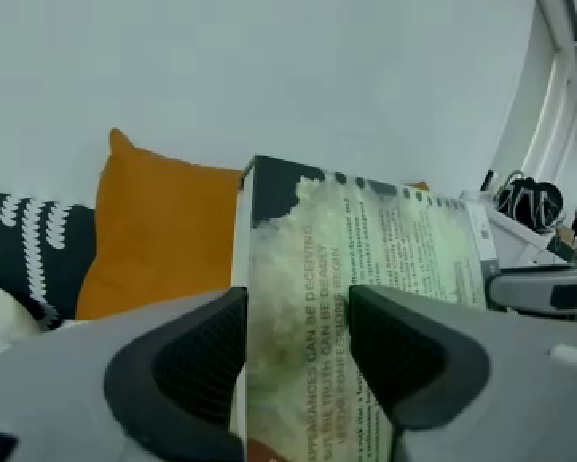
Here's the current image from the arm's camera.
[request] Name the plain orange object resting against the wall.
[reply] It is a pillow.
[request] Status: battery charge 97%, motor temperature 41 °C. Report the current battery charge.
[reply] 97%
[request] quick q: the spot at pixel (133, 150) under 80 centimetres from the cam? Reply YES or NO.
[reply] YES
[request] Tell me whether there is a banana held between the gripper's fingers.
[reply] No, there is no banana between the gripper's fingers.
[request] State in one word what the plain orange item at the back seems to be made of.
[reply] Fabric
